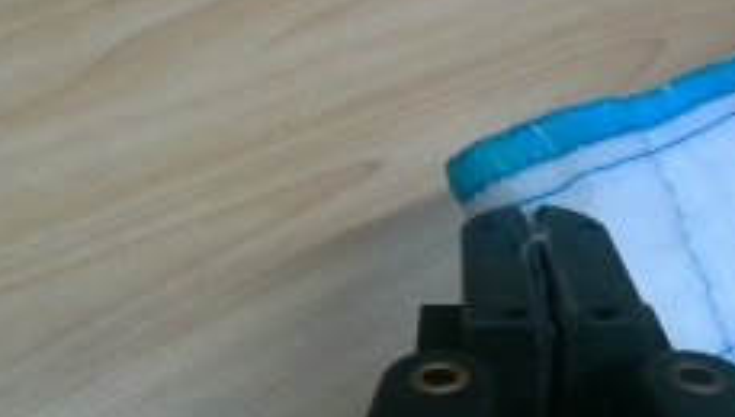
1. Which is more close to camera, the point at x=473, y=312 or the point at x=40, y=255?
the point at x=473, y=312
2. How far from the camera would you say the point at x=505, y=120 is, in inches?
7.2 inches
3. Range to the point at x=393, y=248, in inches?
6.4 inches
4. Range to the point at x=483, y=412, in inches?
2.6 inches
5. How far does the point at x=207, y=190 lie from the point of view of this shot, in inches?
6.6 inches
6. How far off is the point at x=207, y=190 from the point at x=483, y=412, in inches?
4.5 inches
